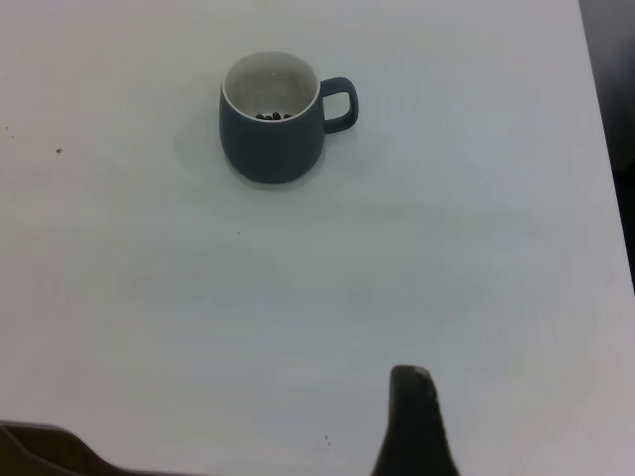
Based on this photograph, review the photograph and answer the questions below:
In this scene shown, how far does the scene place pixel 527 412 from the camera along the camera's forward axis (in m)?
0.46

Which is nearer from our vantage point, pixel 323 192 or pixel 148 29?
pixel 323 192

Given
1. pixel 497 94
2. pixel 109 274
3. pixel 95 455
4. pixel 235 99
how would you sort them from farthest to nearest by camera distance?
1. pixel 497 94
2. pixel 235 99
3. pixel 109 274
4. pixel 95 455

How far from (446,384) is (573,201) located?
216mm

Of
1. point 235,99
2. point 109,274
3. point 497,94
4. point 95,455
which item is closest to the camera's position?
point 95,455

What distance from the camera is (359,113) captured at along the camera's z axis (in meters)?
0.59

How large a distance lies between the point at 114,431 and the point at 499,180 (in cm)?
39.1

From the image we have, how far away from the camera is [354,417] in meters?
0.46

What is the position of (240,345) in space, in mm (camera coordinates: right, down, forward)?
(-57, 81, 478)

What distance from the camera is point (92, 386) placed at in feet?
1.51

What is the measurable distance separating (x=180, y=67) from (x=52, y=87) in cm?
12.4

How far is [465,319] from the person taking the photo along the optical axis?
495 mm

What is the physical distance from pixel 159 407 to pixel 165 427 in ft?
0.05

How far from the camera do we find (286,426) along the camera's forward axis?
45.0cm

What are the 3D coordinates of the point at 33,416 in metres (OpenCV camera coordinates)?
(-0.205, 0.127, 0.447)

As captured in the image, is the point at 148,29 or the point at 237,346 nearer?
the point at 237,346

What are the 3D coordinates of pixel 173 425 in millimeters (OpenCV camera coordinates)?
(-102, 135, 447)

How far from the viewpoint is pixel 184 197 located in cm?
54.0

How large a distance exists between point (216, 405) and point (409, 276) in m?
0.19

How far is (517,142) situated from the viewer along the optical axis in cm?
58.3

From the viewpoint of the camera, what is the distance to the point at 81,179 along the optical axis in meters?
0.55

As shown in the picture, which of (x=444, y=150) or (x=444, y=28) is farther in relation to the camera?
(x=444, y=28)

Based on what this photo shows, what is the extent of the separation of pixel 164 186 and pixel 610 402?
40.9 cm
